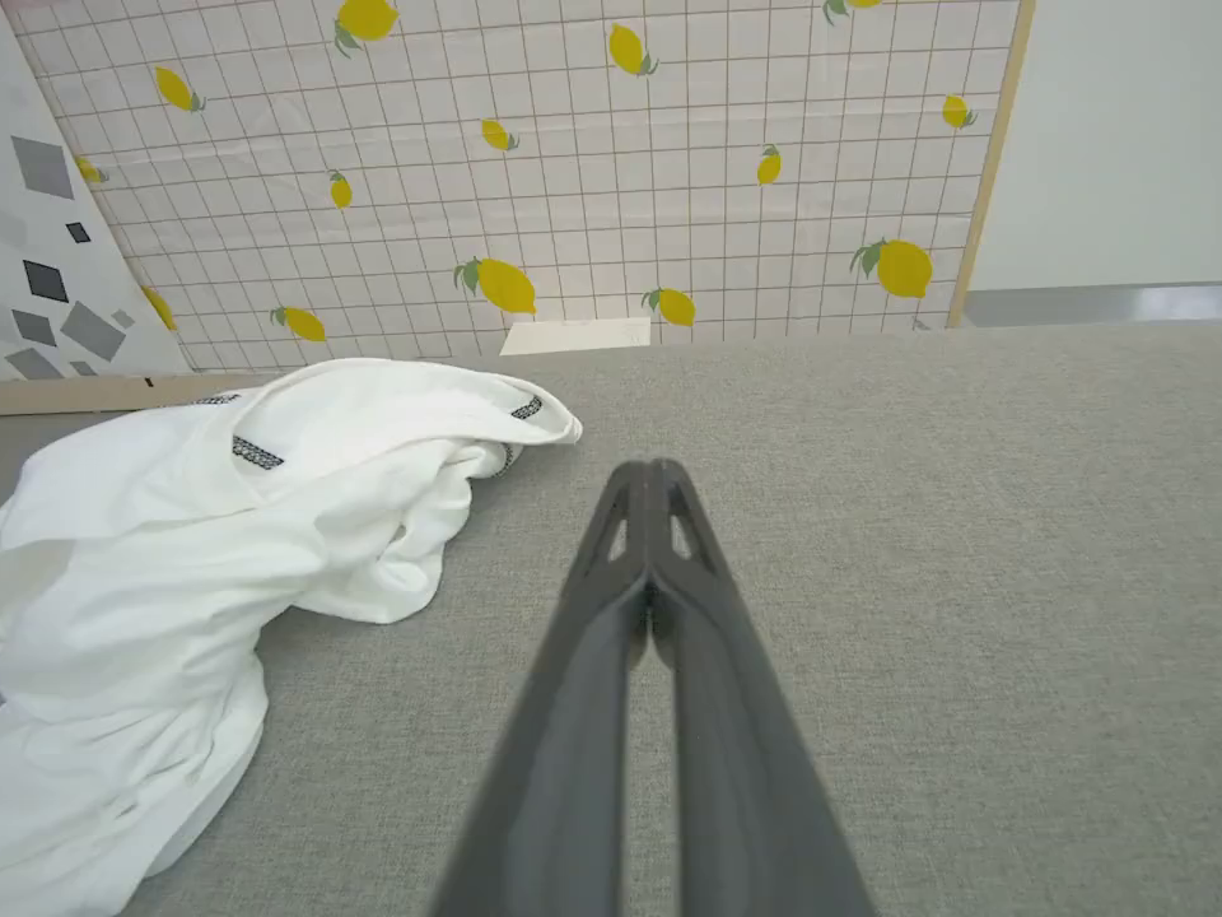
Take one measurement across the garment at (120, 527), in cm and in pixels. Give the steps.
Physical size ~ 11.8 cm
Edges: (41, 449), (263, 667)
Size in pixels = sqrt((263 - 41)**2 + (667 - 449)**2) = 311 px
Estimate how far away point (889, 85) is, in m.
0.77
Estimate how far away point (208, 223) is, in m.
0.91
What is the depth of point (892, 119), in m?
0.79
